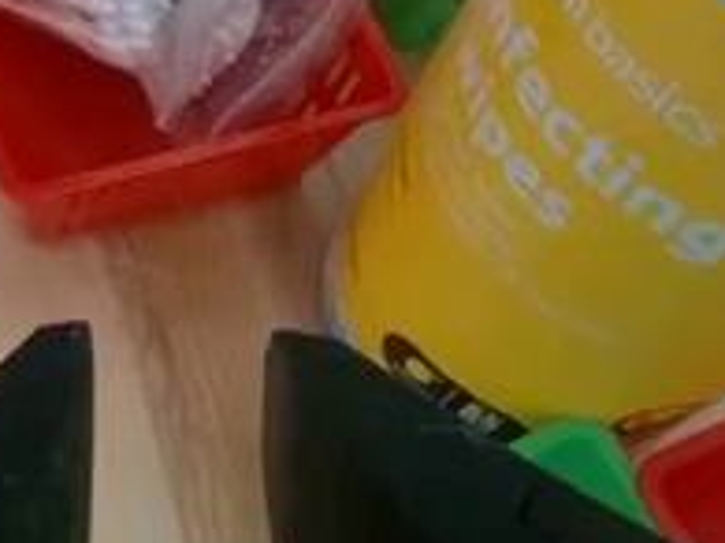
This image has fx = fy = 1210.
Estimate depth: the spot at column 347, row 217. A rough figure will do.
=> 0.34 metres.
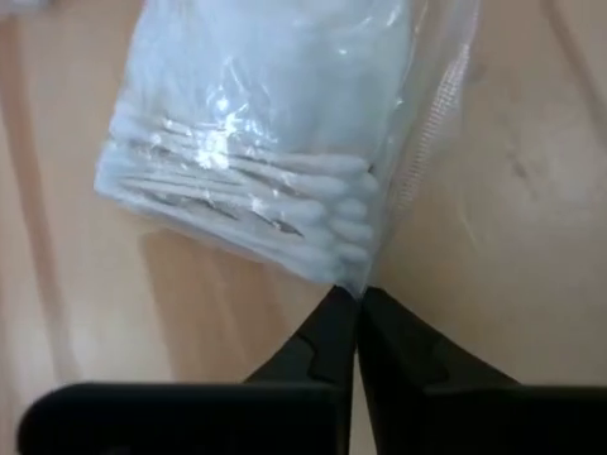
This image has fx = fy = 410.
Estimate depth: the spot at column 44, row 250. A rough figure will do.
=> 0.14 metres.
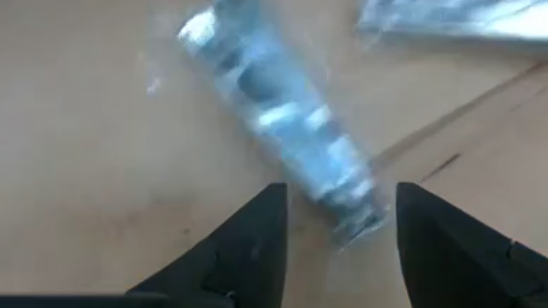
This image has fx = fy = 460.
Estimate depth: the spot at column 113, row 134. A rough figure will do.
=> 0.12 metres.
